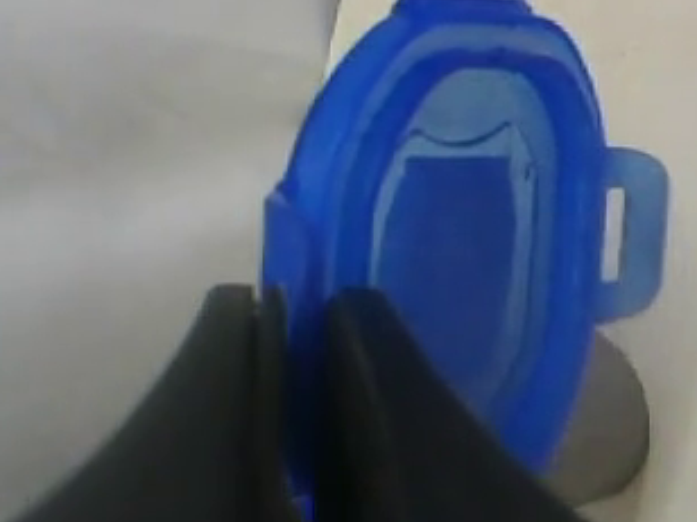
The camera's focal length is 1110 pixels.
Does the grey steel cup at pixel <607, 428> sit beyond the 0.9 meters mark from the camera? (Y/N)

N

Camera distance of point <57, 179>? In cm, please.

50.1 centimeters

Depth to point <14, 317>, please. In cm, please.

51.7 centimeters

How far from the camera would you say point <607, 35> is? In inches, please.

16.0 inches

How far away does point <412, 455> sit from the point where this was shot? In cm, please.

8.6 centimeters

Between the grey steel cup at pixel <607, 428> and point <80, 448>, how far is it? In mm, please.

290 millimeters

